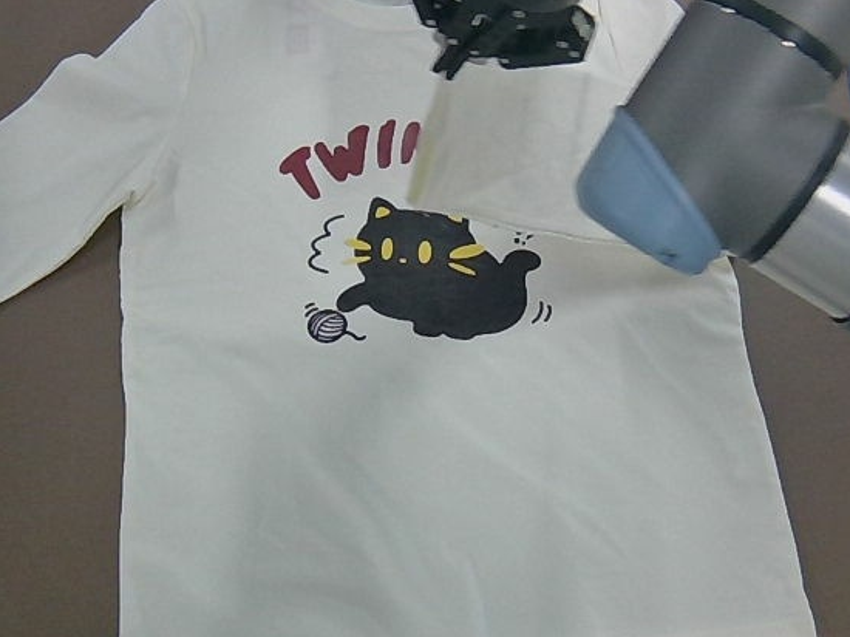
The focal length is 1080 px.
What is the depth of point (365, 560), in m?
0.792
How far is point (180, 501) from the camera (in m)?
0.804
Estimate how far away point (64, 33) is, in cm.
95.5
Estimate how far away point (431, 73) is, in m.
0.942
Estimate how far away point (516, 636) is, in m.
0.773
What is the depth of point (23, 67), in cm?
94.0
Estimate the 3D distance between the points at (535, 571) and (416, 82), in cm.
42.6
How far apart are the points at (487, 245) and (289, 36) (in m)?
0.262
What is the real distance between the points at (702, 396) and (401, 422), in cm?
23.4
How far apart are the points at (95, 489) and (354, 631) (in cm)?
22.5
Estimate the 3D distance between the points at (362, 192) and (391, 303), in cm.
10.4
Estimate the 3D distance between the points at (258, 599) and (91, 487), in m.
0.155
